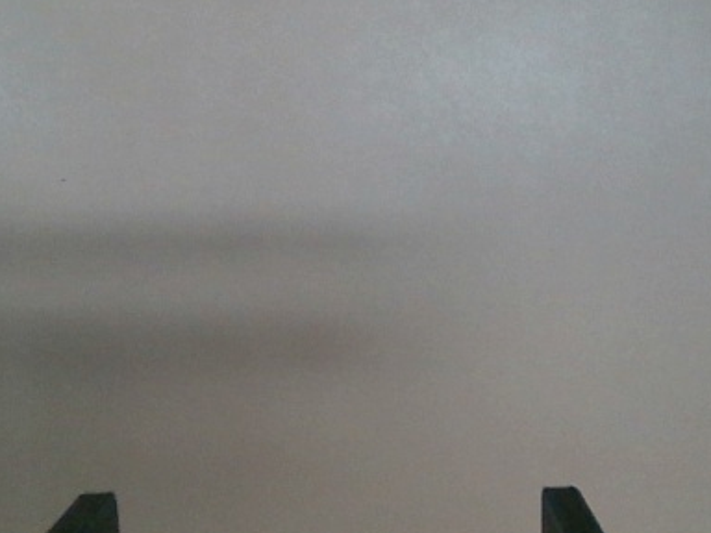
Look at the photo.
Less than 90 cm from the camera: is that where the spot at 358,8 is? Return a boolean.
true

Looking at this photo, what's the depth of the spot at 328,165?
about 62 cm

Along the viewing direction, how far away is the spot at 584,104?
about 60 cm

Estimate the distance between the camera and the spot at 317,198.
about 63 cm

What is the depth value of the spot at 206,404?
about 67 cm

